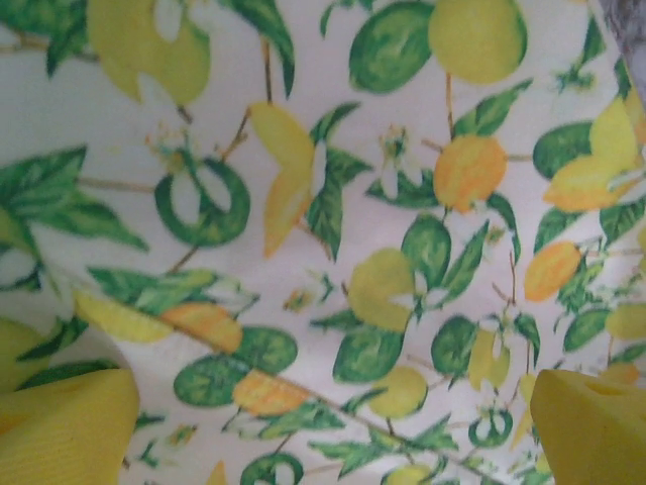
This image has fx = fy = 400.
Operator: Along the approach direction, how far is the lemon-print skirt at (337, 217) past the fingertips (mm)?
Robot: ~29 millimeters.
